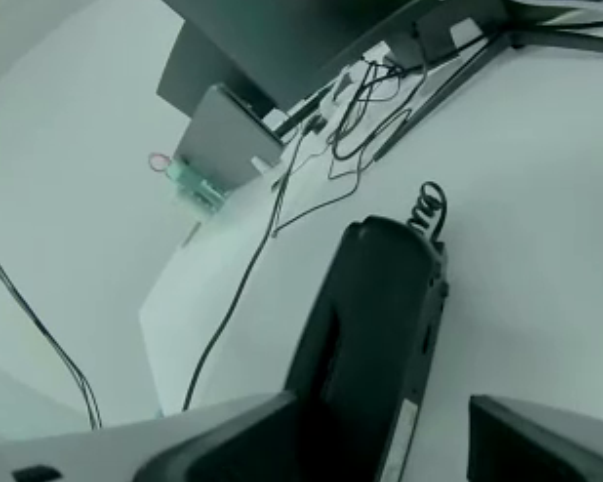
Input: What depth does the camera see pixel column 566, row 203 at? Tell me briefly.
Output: The camera is 12.9 cm from pixel column 566, row 203.
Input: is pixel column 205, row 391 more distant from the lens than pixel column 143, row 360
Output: No
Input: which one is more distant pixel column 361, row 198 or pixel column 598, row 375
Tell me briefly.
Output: That's pixel column 361, row 198.
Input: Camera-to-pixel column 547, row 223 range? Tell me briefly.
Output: Looks like 13.4 cm.
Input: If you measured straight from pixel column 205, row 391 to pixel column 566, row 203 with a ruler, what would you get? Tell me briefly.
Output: Approximately 42.0 cm.
